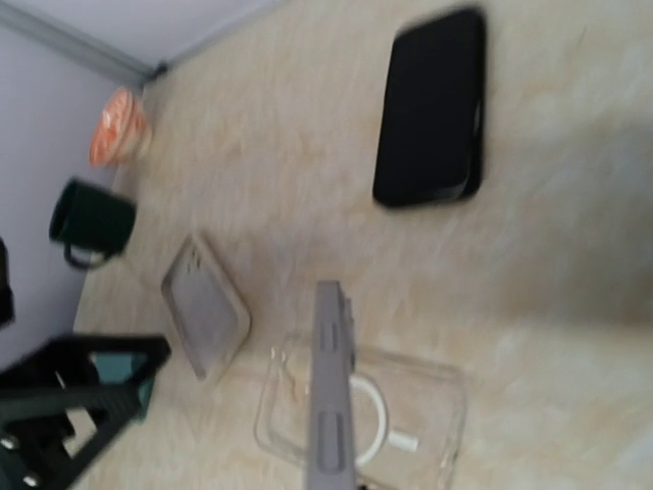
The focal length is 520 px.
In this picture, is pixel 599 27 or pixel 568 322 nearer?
pixel 568 322

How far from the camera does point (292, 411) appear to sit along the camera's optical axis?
0.346 metres

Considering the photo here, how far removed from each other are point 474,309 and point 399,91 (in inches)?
6.53

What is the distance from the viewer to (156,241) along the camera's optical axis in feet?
1.908

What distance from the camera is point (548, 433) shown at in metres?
0.225

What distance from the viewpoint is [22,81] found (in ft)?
2.350

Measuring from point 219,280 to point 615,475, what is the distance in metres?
0.328

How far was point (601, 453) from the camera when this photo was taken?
205 millimetres

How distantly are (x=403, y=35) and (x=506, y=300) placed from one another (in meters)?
0.217

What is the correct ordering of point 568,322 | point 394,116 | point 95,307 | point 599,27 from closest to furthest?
point 568,322, point 599,27, point 394,116, point 95,307

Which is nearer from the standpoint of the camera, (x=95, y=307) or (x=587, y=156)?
(x=587, y=156)

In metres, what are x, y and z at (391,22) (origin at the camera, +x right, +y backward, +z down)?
(0.057, -0.407, -0.183)

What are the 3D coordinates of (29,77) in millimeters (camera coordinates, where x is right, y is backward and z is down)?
(-455, -724, -261)

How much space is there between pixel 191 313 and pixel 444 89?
11.70 inches

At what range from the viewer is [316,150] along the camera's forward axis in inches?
16.53

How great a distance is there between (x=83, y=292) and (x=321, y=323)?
0.665 m

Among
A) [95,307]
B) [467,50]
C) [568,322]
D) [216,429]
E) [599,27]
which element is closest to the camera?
[568,322]

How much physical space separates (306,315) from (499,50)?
0.223 m

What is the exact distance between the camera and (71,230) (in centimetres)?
59.0

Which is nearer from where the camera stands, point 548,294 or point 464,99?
point 548,294

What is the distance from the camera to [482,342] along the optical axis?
0.265 m

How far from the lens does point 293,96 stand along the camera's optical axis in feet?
1.554

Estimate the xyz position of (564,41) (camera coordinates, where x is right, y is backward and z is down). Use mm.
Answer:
(147, -285, -123)
